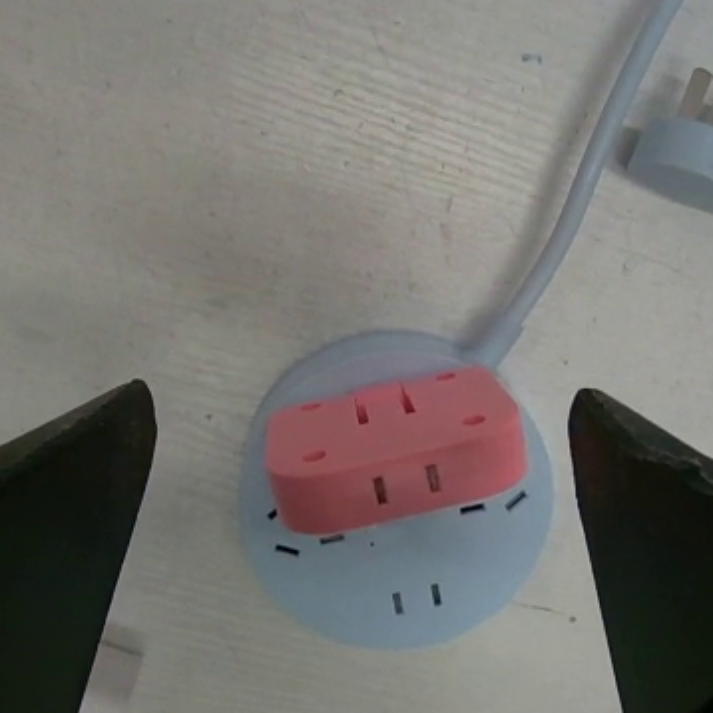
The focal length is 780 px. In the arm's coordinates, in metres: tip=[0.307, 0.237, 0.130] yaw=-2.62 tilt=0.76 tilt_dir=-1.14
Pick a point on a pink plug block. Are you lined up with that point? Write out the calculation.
Pink plug block: at (395, 449)
Where the gripper would land if lowered vertically: (346, 324)
Error right in the image ≈ 0.010 m
Error up in the image ≈ -0.019 m
Image right, in the arm's axes = (cos(yaw), sin(yaw)) = (cos(-2.62), sin(-2.62)) = (-0.867, -0.498)
Image up, in the arm's axes = (-sin(yaw), cos(yaw)) = (0.498, -0.867)
Move = error right × image right + error up × image up = 0.010 × (-0.867, -0.498) + (-0.019) × (0.498, -0.867) = (-0.018, 0.011) m
Target = tip + move = (0.307, 0.237) + (-0.018, 0.011) = (0.289, 0.248) m
Length of the move = √((-0.018)² + 0.011²) = 0.021 m
Lined up (within 0.02 m)? 0.021 ≥ 0.02, so no
